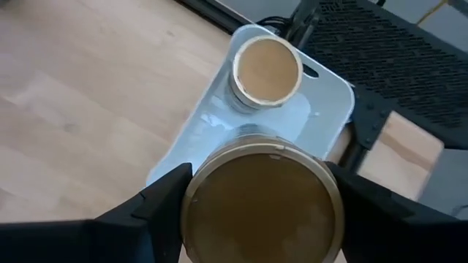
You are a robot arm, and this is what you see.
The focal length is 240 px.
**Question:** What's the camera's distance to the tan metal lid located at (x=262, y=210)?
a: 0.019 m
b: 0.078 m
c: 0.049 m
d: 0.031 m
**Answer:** b: 0.078 m

